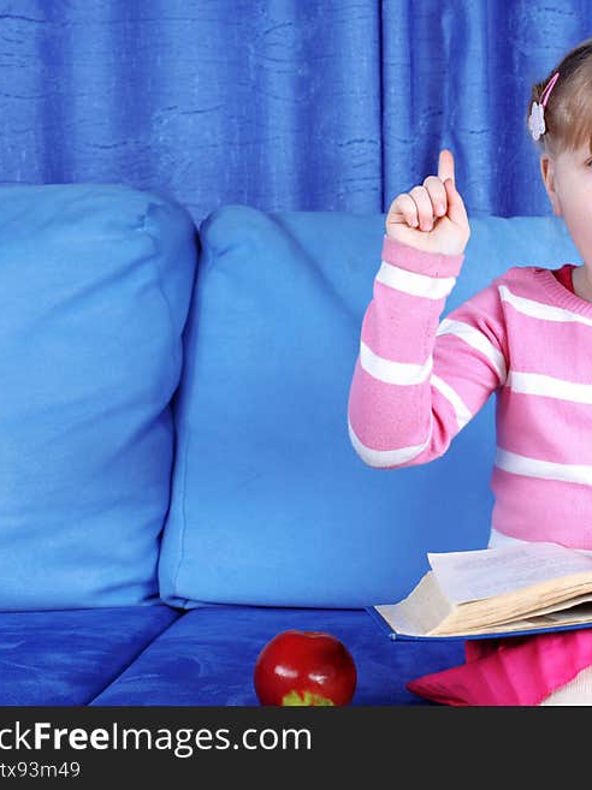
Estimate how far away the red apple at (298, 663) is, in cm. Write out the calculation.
Edge pixels: (253, 669), (356, 669)
True span ≈ 8.1 cm
Span in the image = 356 - 253 = 103 px
Focal length ≈ 1260 px
Distance from the camera = focal length × true span / span in the image = 1260 × 8.1 / 103 = 99.1 cm
